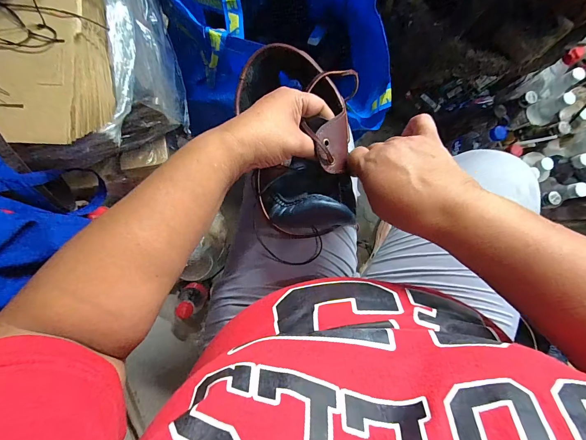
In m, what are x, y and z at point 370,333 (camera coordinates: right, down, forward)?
(0.051, 0.074, 0.197)

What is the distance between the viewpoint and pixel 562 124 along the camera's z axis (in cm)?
66.5

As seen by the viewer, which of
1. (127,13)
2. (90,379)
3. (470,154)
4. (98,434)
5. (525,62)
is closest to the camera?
(98,434)

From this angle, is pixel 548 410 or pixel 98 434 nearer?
pixel 548 410

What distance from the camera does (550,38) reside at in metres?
0.530

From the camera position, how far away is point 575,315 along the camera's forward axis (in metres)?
0.194

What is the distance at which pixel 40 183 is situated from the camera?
0.321 meters

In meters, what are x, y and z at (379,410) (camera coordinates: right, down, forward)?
(0.046, 0.101, 0.159)

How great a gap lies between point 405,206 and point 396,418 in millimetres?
152

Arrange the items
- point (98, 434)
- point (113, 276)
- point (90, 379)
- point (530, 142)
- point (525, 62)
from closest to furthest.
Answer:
point (98, 434) → point (90, 379) → point (113, 276) → point (525, 62) → point (530, 142)

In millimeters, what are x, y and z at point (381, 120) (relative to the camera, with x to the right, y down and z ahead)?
(145, -163, 491)

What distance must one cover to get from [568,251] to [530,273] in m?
0.027

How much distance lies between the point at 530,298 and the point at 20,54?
504 mm

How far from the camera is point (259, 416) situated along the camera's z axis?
5.69 inches

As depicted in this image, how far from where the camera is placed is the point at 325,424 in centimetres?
14.7

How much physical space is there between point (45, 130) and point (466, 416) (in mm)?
406

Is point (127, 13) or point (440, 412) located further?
point (127, 13)

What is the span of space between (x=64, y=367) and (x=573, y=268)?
0.326 metres

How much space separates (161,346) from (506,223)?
0.601 m

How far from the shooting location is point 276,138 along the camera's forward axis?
0.871 ft

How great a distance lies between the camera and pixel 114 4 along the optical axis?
34.9cm

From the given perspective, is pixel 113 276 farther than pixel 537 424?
Yes

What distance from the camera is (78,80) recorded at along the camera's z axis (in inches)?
12.38
